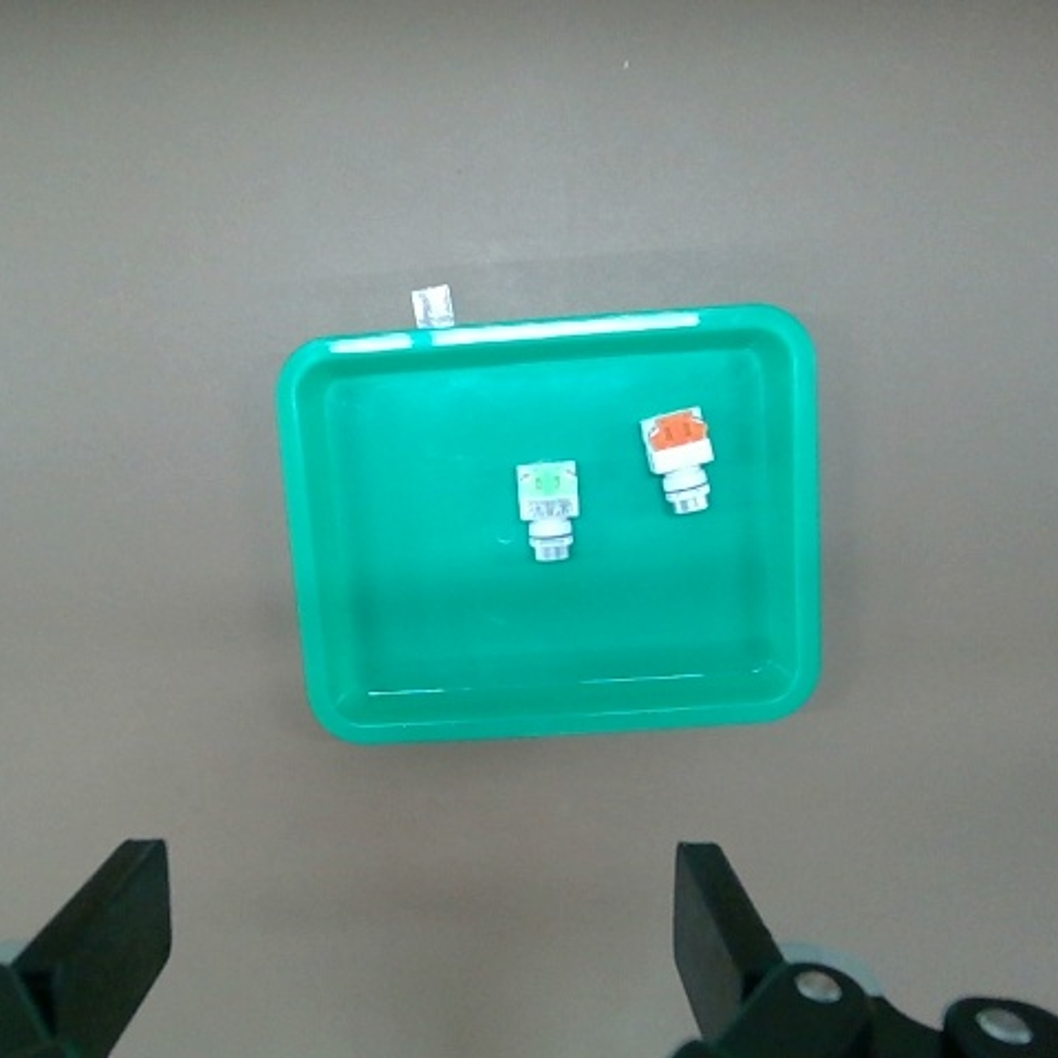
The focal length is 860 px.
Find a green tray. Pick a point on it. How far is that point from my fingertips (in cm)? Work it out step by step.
Where the fingertips would meet: at (424, 861), depth: about 16.4 cm
Green tray: at (679, 618), depth: about 57.5 cm
Forward = object depth - fingertip depth = 57.5 - 16.4 = 41.1 cm
Right of the fingertips: about 14.6 cm
Down from the fingertips: about -0.9 cm
Distance = sqrt(forward^2 + right^2 + down^2) = sqrt(41.1^2 + 14.6^2 + (-0.9)^2) = 43.6 cm
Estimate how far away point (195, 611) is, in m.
0.588
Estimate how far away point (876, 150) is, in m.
0.524
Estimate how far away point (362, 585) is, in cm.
58.0
